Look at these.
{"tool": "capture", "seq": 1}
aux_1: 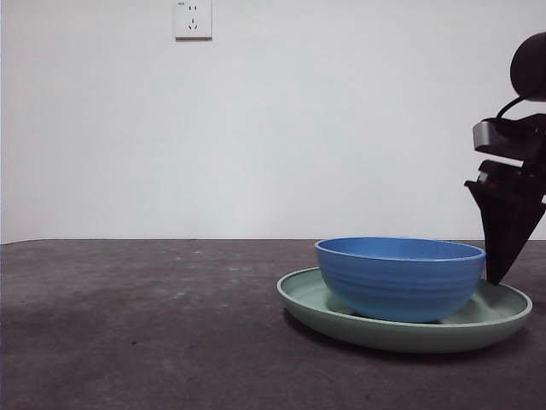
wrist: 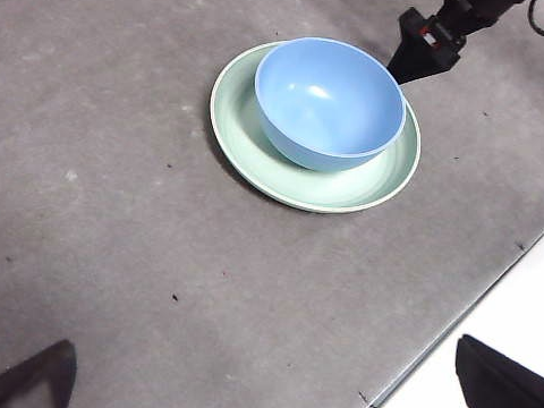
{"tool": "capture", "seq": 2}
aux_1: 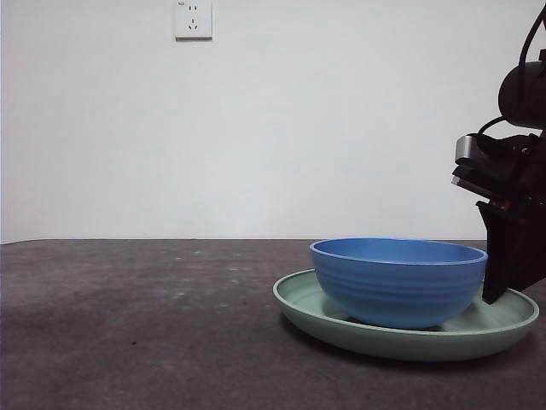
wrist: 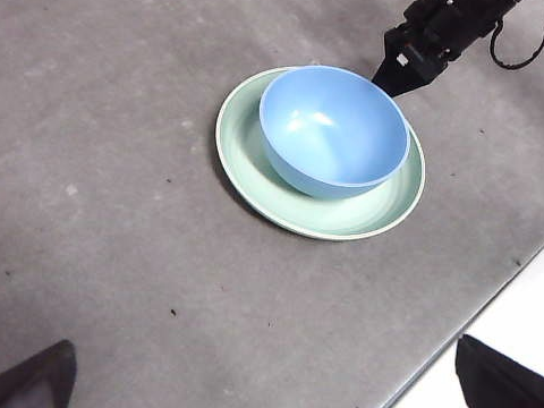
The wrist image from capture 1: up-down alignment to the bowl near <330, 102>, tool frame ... up 1 cm
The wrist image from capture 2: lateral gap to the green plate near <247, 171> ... left 2 cm
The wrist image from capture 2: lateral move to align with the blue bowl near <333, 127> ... right 6 cm
